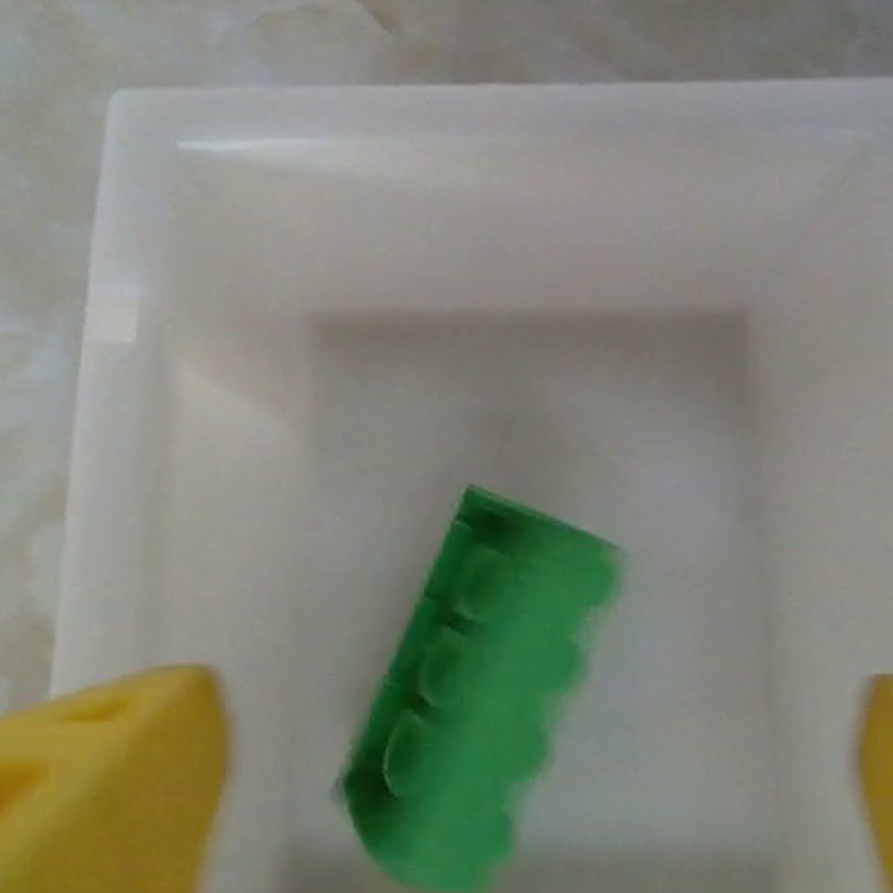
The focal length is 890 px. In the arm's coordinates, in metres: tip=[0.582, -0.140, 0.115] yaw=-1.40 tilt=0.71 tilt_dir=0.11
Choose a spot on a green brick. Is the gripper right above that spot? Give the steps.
Green brick: pixel (483, 691)
Going straight down, the gripper lands at: (523, 681)
Offset right in the image ≈ -0.006 m
Offset up in the image ≈ -0.002 m
Image right, in the arm's axes = (cos(yaw), sin(yaw)) = (cos(-1.40), sin(-1.40)) = (0.170, -0.985)
Image up, in the arm's axes = (-sin(yaw), cos(yaw)) = (0.985, 0.170)
Move = offset right × image right + offset up × image up = -0.006 × (0.170, -0.985) + (-0.002) × (0.985, 0.170) = (-0.003, 0.006) m
New position = tip + move = (0.582, -0.140) + (-0.003, 0.006) = (0.579, -0.134) m
Distance to move = √((-0.003)² + 0.006²) = 0.007 m
Lined up (within 0.02 m)? 0.007 < 0.02, so yes
